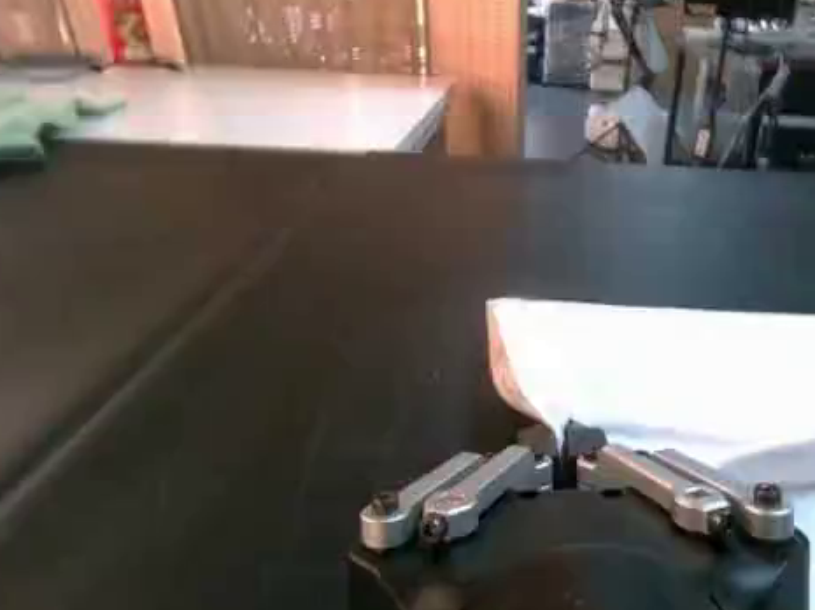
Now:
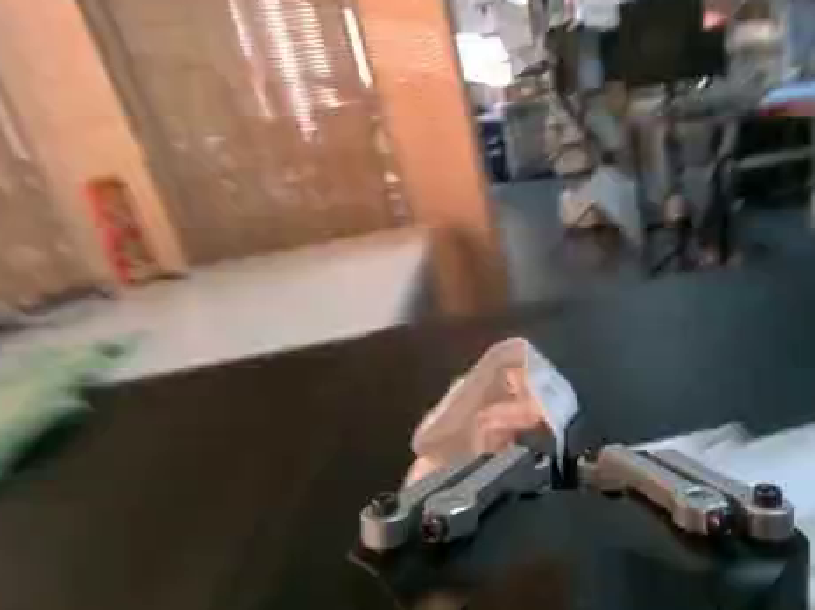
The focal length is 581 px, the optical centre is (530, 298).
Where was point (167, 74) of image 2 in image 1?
out of view
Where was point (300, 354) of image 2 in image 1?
[286, 155]
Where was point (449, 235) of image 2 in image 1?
[469, 98]
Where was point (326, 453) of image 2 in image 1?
[292, 239]
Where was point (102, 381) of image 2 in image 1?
[66, 135]
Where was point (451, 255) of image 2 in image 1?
[466, 119]
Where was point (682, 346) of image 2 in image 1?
[696, 226]
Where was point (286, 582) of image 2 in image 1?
[219, 338]
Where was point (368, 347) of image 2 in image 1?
[361, 162]
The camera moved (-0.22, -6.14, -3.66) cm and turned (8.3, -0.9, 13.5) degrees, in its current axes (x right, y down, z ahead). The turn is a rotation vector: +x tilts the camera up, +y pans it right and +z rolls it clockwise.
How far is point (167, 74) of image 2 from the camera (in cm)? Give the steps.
In image 1: out of view, so can't triangulate
Depth ~ 120.6 cm
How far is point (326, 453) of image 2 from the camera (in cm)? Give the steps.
In image 1: (292, 239)
Lens distortion: small
Without the rotation = (292, 239) rotated by (-8.3, 0.9, -13.5) degrees = (305, 379)
Parallax in y = 379 - 453 = -74 px
Pixels from centre = 379 - 298 = 81 px
Depth = (focal length * move down - pixels from centre * move ahead) / parallax = (581 * (-6.14) - 81 * (-3.66)) / (-74) = (-3567.34 - (-296.46)) / (-74) = -3270.88 / (-74) = 44.2 cm
